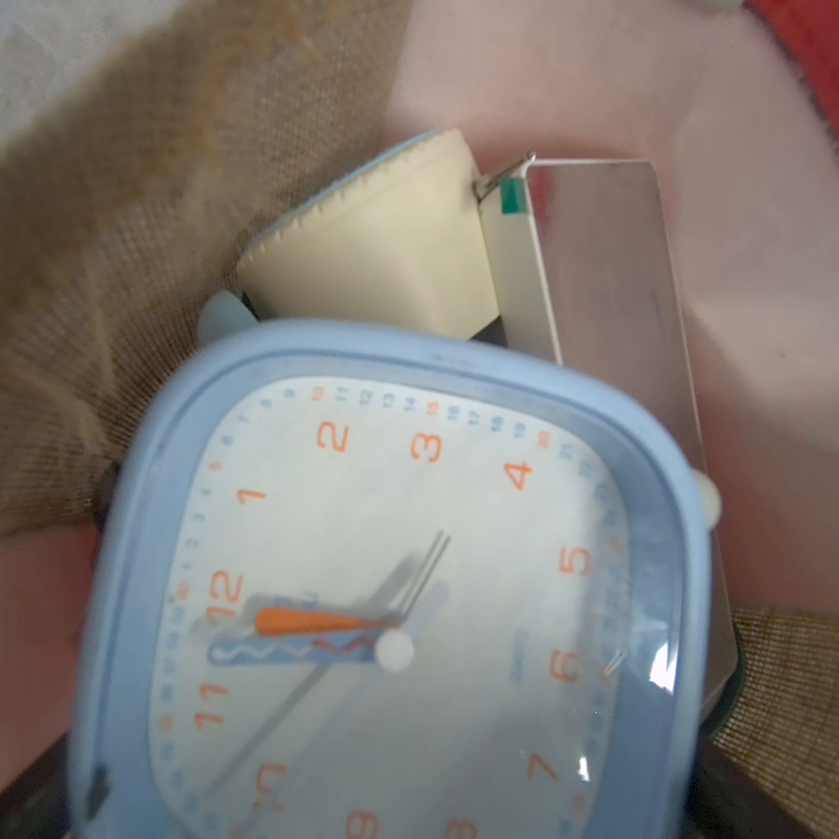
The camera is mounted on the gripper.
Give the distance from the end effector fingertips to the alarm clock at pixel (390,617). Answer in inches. ~1.1 in
